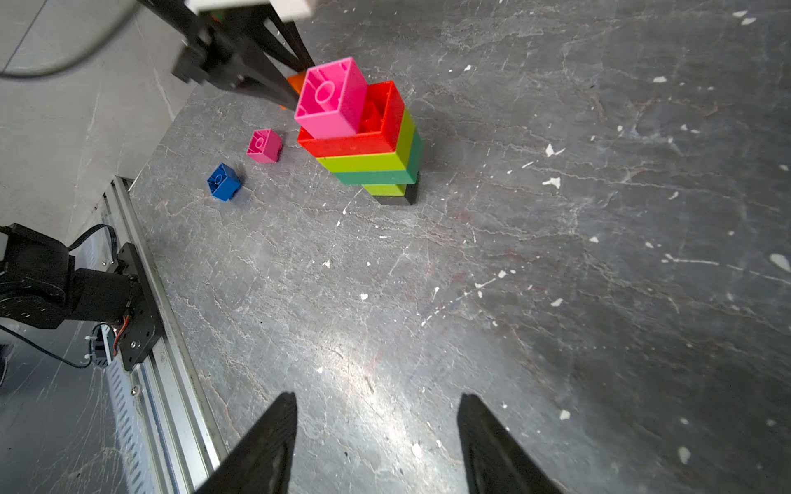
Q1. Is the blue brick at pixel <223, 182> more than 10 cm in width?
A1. no

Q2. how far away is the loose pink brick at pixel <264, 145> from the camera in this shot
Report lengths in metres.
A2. 0.338 m

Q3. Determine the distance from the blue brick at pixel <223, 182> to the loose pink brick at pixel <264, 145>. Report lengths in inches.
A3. 2.8 in

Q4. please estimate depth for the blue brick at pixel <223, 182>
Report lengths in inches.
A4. 13.9 in

